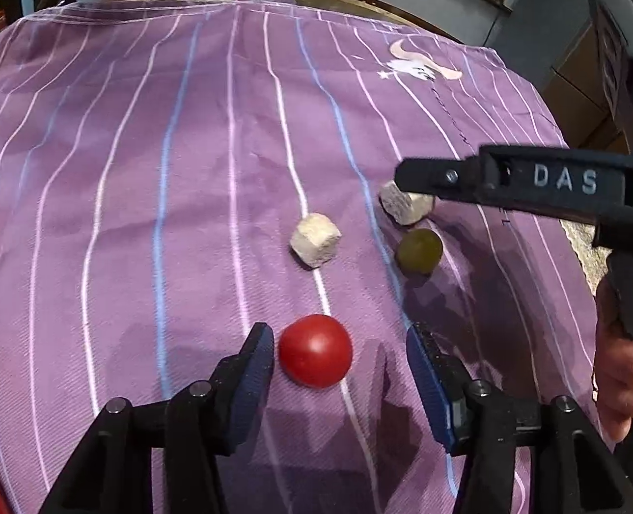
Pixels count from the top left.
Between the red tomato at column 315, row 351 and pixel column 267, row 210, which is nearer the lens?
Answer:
The red tomato at column 315, row 351.
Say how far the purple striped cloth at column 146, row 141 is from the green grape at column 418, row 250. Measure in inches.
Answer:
Approx. 7.5 inches.
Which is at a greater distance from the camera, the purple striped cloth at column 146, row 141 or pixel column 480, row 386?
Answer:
The purple striped cloth at column 146, row 141.
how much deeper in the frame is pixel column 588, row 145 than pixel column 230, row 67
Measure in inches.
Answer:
Approx. 34.2 inches.
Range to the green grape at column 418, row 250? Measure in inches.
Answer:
Approx. 6.3 inches.
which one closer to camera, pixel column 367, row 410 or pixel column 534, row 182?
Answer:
Pixel column 534, row 182.
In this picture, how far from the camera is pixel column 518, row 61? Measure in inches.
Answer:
Approx. 39.4 inches.
